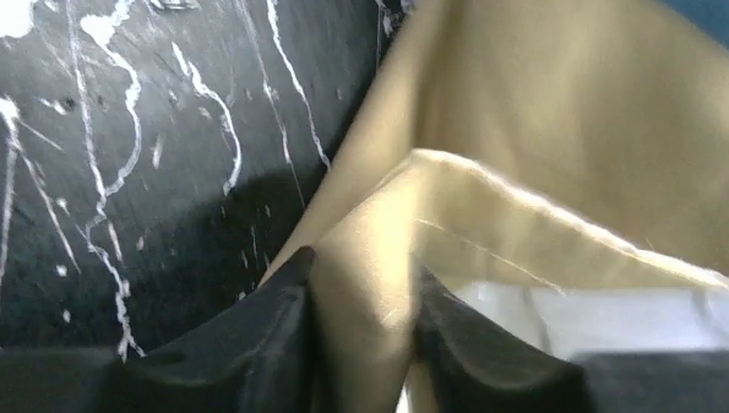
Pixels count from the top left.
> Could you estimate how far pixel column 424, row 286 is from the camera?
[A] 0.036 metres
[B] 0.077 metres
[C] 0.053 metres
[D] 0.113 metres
D
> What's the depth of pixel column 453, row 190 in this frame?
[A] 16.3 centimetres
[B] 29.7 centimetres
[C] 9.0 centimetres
A
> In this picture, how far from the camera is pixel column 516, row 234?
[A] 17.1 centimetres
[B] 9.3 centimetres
A
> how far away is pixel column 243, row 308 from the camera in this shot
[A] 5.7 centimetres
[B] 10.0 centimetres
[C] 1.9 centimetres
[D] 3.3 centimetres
B
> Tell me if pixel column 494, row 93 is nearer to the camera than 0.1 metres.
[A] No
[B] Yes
A
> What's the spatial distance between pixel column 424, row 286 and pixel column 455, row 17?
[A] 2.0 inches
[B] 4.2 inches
B
